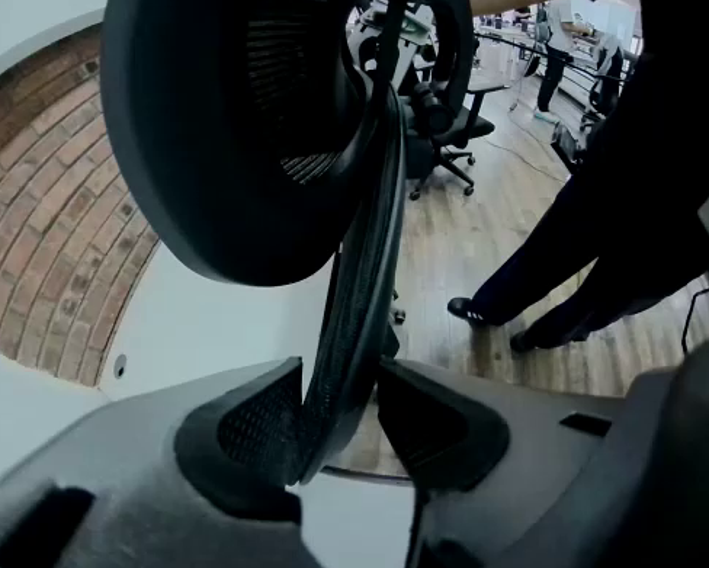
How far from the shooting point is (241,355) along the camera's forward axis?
14.31 inches

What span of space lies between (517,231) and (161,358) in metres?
1.748

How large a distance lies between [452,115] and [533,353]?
1.155 m

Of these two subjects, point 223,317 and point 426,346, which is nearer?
point 223,317

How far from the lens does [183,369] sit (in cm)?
36.3

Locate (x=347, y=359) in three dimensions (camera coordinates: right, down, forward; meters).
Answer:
(-0.003, 0.031, 0.090)

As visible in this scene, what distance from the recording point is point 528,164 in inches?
57.33

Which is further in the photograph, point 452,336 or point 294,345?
point 452,336

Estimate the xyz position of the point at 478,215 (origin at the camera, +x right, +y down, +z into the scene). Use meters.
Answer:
(0.821, -0.427, 1.297)

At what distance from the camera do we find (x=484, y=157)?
1.528m

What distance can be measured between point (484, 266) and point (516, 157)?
1.264 metres

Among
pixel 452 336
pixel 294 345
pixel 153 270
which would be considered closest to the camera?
pixel 294 345

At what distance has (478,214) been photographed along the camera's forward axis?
1.303m

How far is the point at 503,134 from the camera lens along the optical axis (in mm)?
1645

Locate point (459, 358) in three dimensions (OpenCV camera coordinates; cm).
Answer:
(49.0, 35.5, 97.9)

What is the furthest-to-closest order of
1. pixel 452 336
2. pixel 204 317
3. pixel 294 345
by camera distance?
1. pixel 452 336
2. pixel 204 317
3. pixel 294 345

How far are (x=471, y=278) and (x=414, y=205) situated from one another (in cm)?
62.3

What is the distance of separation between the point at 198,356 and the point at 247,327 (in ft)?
0.412

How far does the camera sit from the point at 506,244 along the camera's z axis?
3.881 ft

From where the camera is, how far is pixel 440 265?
1198 mm

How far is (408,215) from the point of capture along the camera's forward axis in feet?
4.549

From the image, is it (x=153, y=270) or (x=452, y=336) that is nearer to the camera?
(x=153, y=270)

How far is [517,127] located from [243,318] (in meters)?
2.932
